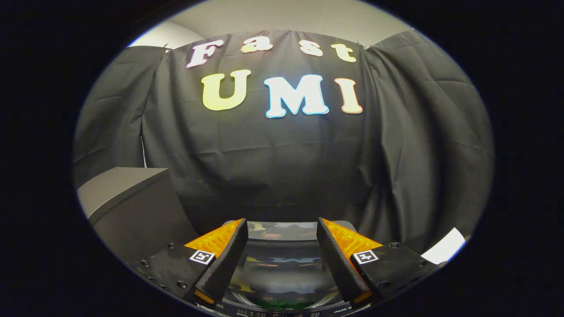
What's the distance between the spot at pixel <177, 154> and the spot at pixel <354, 150> in mm? Roughly is fine.
The distance separating the spot at pixel <177, 154> and the spot at pixel <354, 150> is roughly 1148 millimetres.
What's the distance between the spot at pixel <300, 220> and the spot at pixel <175, 138> in mm? Roughly is fine.
The distance separating the spot at pixel <300, 220> and the spot at pixel <175, 138> is roughly 1044 millimetres.
What's the distance between the spot at pixel <381, 85> and the spot at pixel <341, 70> in mm? Roughly is fine.
The distance separating the spot at pixel <381, 85> and the spot at pixel <341, 70> is roughly 317 millimetres.
i need the depth for the spot at pixel <381, 85>
[mm] Roughly is fine.
The depth of the spot at pixel <381, 85> is 737 millimetres.
